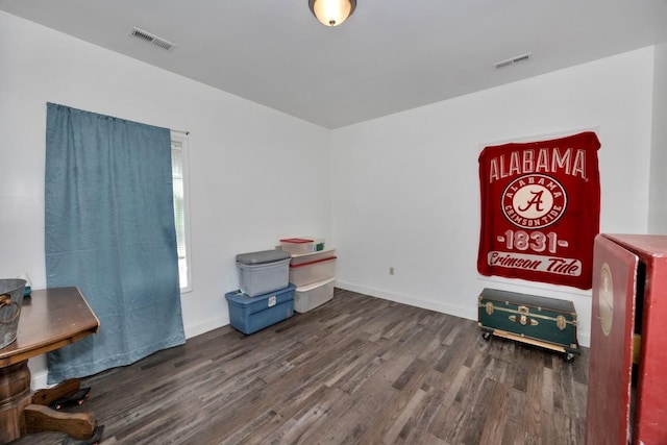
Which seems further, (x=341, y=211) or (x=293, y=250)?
(x=341, y=211)

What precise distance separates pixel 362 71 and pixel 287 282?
7.96ft

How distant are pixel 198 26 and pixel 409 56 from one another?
168 centimetres

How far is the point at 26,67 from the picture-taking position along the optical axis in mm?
1862

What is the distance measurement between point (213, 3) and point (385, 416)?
289 cm

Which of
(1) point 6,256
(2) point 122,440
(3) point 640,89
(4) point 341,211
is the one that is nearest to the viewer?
(2) point 122,440

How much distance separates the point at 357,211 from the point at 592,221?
8.71 ft

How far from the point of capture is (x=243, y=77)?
265cm

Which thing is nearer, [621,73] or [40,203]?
[40,203]

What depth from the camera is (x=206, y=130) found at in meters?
2.82

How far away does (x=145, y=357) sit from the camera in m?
2.36

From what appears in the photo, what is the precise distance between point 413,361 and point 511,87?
294 cm

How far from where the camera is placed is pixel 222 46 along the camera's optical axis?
2152 mm

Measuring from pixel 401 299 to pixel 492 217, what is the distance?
1.58m

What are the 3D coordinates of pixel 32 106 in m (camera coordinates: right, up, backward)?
(-2.15, 0.83, -1.89)

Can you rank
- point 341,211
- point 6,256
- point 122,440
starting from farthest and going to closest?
point 341,211
point 6,256
point 122,440

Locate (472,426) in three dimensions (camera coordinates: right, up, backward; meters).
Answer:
(0.86, -1.26, -1.63)

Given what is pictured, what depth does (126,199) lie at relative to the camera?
89.4 inches

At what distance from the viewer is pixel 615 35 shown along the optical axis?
2025 millimetres

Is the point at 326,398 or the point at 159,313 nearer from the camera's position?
the point at 326,398

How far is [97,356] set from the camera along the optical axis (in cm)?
213

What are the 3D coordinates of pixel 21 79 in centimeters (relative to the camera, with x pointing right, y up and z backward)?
(-217, 99, -184)

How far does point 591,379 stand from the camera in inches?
33.6
